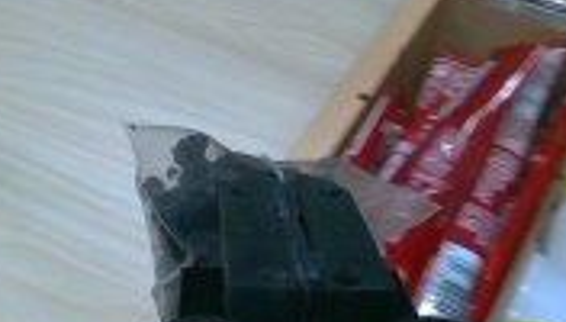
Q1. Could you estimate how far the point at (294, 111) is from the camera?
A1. The distance between the camera and the point at (294, 111) comes out to 34.9cm.

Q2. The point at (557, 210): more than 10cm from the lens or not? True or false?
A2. True.

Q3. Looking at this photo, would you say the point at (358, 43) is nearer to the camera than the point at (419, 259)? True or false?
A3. False.

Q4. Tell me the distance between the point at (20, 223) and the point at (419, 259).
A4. The real-world distance between the point at (20, 223) and the point at (419, 259) is approximately 18.9cm.

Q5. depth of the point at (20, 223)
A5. The camera is separated from the point at (20, 223) by 31.2cm.

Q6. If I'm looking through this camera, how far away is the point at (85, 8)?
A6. The z-distance from the camera to the point at (85, 8) is 39.9cm.

